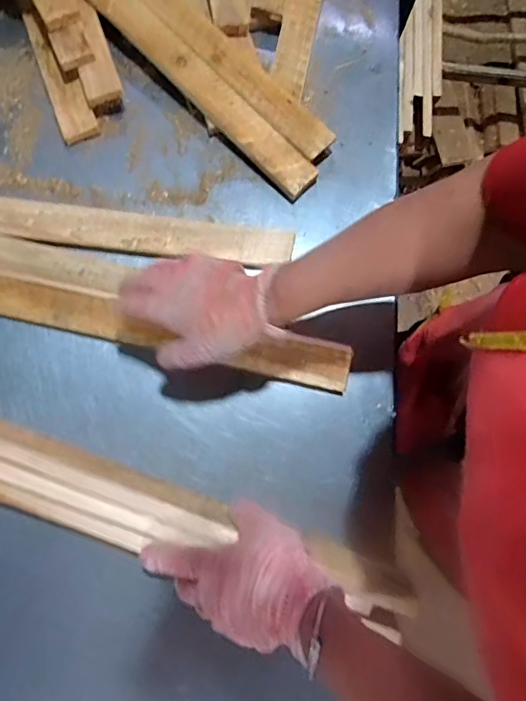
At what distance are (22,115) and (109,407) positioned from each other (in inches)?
17.01

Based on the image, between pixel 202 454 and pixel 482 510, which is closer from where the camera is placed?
pixel 482 510

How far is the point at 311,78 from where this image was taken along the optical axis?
66.2cm

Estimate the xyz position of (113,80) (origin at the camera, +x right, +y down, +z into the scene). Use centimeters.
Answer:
(-21.0, -37.6, 62.5)

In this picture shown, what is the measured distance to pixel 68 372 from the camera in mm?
594

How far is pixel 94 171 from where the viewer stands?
0.63 metres

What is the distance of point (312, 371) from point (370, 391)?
7.5 cm

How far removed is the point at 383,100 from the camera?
67.1cm

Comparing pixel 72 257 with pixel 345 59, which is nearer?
pixel 72 257

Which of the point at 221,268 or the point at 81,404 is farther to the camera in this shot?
the point at 81,404

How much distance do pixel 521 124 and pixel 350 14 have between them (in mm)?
558

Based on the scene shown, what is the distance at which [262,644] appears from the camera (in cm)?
48.6

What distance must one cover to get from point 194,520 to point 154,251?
0.31 meters

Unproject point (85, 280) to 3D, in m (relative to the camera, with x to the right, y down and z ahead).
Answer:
(-0.213, -0.086, 0.579)

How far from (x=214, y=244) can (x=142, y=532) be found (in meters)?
0.32

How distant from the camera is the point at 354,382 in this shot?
0.60 meters

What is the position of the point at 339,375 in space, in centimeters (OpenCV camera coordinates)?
(8.5, 2.3, 58.1)

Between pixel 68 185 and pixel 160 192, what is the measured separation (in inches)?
4.91

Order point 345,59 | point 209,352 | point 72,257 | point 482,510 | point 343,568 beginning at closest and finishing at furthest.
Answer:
point 482,510, point 209,352, point 343,568, point 72,257, point 345,59

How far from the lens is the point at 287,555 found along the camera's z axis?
0.47 m

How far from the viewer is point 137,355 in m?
0.60

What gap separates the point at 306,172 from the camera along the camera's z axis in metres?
0.62

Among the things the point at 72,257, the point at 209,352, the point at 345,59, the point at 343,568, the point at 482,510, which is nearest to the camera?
the point at 482,510
